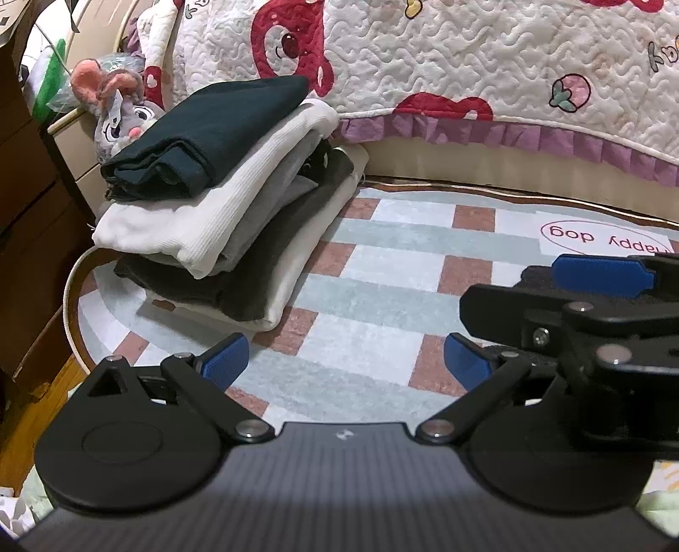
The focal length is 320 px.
Q1. Depth estimate for the white quilt at (467, 60), please. Use metres.
A1. 0.411 metres

Q2. The plush bunny at (115, 111) is how far from the camera, in metres?
A2. 0.502 metres

Q3. How much is the distance from point (548, 180) to the bed at (488, 161), in metres?
A3. 0.128 metres

Q4. Determine the distance from the white quilt at (467, 60) to the checked rug at (382, 263). Use metres.
A4. 0.373 metres

Q5. what depth is the checked rug at (382, 263) at
Use metres.
A5. 0.467 metres

